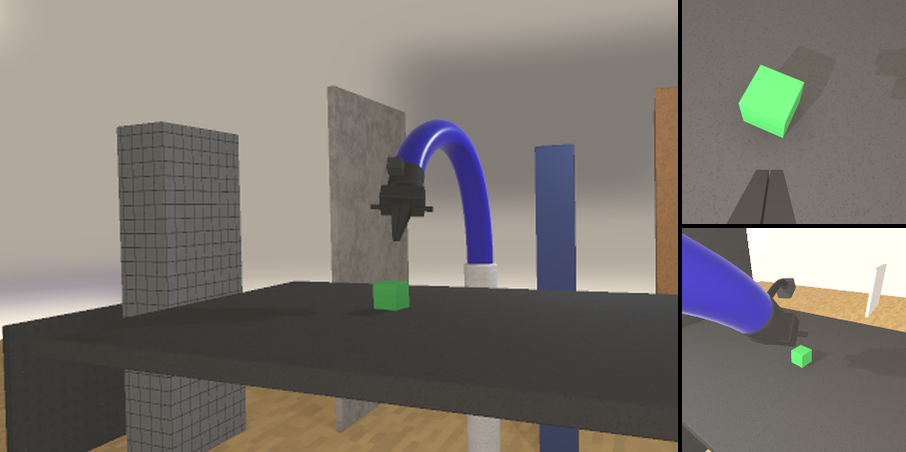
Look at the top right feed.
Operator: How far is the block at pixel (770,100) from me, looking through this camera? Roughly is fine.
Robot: 221mm
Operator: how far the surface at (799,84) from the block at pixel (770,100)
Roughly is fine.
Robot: 32mm
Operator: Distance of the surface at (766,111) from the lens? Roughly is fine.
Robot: 216mm
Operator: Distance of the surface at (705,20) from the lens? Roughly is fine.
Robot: 308mm
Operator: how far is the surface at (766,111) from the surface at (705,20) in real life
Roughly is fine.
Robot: 174mm
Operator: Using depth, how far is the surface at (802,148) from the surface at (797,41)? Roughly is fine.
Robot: 138mm
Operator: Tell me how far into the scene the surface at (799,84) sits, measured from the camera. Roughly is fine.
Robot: 230mm
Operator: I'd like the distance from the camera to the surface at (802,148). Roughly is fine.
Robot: 253mm
